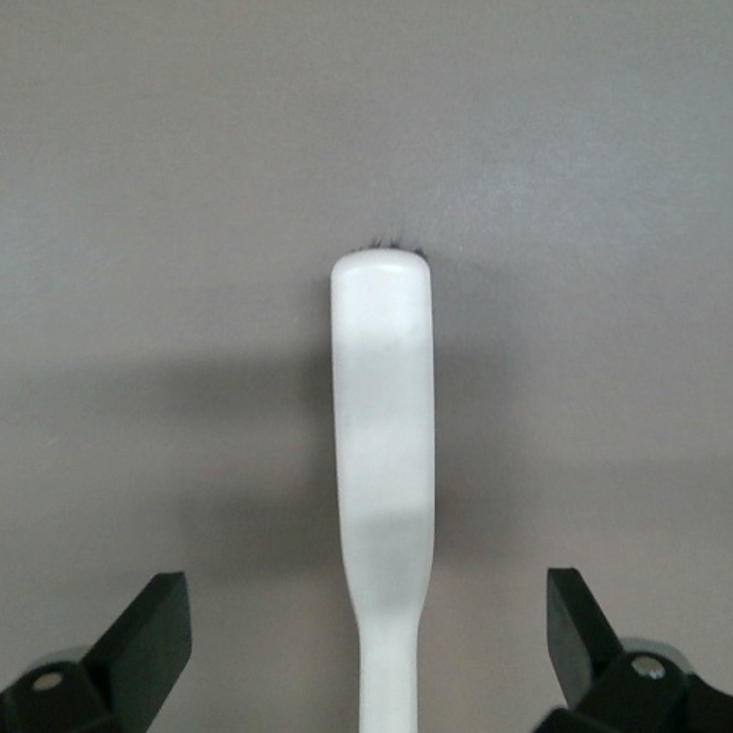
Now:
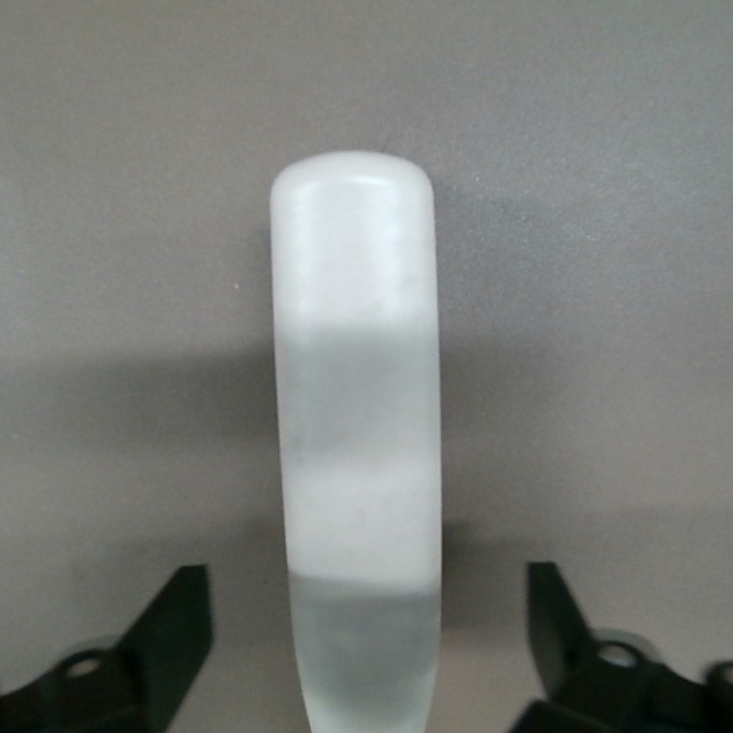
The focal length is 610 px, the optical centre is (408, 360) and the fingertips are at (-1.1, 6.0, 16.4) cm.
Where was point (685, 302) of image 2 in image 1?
[602, 331]
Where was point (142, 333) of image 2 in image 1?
[229, 349]
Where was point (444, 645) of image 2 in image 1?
[439, 568]
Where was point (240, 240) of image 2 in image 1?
[301, 289]
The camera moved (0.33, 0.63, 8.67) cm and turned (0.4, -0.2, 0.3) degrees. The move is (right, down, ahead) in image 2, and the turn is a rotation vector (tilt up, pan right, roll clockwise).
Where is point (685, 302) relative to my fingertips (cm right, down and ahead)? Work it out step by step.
Same point in image 1: (602, 331)
Lens distortion: small
With the camera's turn undone = (602, 331) rotated by (-0.4, 0.2, -0.3) degrees = (604, 334)
Parallax in x = 604 − 685 = -81 px
Pixels from centre = 604 − 408 = 196 px
Depth = (focal length × move right − pixels from centre × move ahead) / parallax = (610 × 0.33 − 196 × 8.67) / (-81) = (201.3 − 1699.32) / (-81) = -1498.02 / (-81) = 18.5 cm
Right of the camera = (x − centre x) × depth / focal length = (685 − 408) × 18.5 / 610 = 8.4 cm
Down from the camera = (y − centre y) × depth / focal length = (302 − 360) × 18.5 / 610 = -1.8 cm
Offset = (right, down, depth) − fingertips = (8.4, -1.8, 18.5) − (-1.1, 6.0, 16.4) = (9.5, -7.8, 2.1) cm
Between the fingers? no
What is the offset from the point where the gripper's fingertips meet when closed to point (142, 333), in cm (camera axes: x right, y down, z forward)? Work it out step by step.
Same point in image 1: (229, 349)
Lens distortion: small
With the camera's turn undone = (229, 349) rotated by (-0.4, 0.2, -0.3) degrees = (231, 354)
Parallax in x = 231 − 142 = 89 px
Pixels from centre = 231 − 408 = -177 px
Depth = (focal length × move right − pixels from centre × move ahead) / parallax = (610 × 0.33 − (-177) × 8.67) / 89 = (201.3 − (-1534.59)) / 89 = 1735.89 / 89 = 19.5 cm
Right of the camera = (x − centre x) × depth / focal length = (142 − 408) × 19.5 / 610 = -8.5 cm
Down from the camera = (y − centre y) × depth / focal length = (333 − 360) × 19.5 / 610 = -0.9 cm
Offset = (right, down, depth) − fingertips = (-8.5, -0.9, 19.5) − (-1.1, 6.0, 16.4) = (-7.4, -6.9, 3.1) cm
Between the fingers? no
